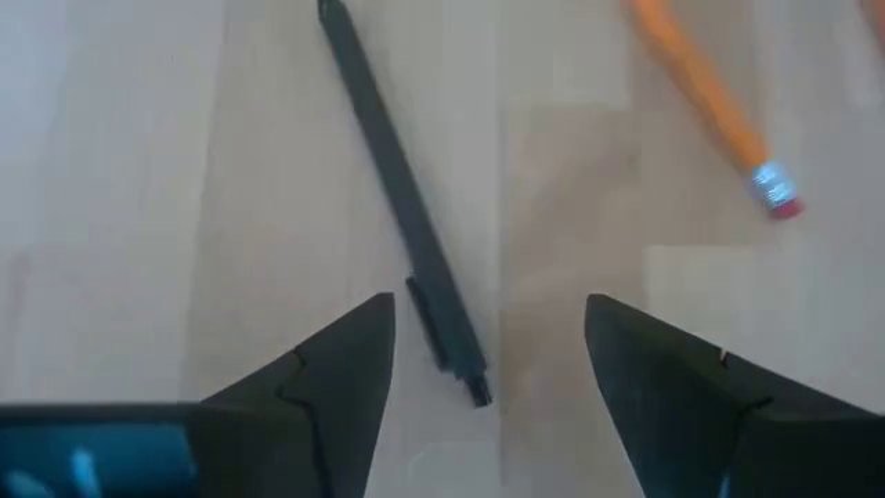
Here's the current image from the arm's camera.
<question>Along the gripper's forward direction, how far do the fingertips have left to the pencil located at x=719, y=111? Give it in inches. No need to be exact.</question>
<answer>That'd be 3 in.</answer>
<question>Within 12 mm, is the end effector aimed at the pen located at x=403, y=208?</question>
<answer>No</answer>
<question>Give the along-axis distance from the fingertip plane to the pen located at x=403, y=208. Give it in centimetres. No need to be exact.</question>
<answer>Around 4 cm forward.</answer>
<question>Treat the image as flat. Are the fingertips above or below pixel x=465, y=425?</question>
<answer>The fingertips appear above pixel x=465, y=425 in the image.</answer>
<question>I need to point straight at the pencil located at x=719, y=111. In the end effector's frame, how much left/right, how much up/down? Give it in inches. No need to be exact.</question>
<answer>You'd move 3 in right and 2 in up.</answer>
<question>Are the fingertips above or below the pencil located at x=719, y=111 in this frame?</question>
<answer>The fingertips appear below the pencil located at x=719, y=111 in the frame.</answer>
